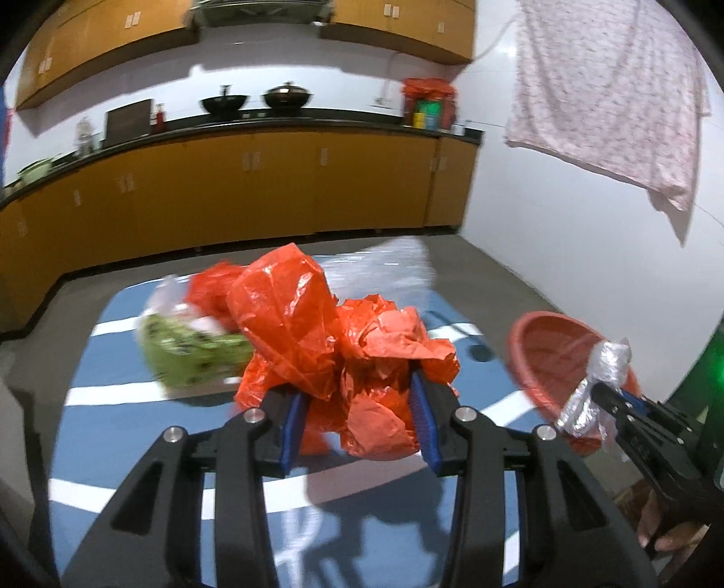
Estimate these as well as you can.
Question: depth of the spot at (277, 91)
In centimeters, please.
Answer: 126.8 cm.

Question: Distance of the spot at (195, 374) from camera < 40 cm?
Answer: Yes.

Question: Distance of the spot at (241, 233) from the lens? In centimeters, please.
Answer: 152.2 cm.

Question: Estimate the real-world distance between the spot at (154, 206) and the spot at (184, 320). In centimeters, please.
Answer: 150.0 cm.

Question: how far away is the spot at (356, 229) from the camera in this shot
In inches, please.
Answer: 70.2 in.

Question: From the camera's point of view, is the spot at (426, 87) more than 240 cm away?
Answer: No.

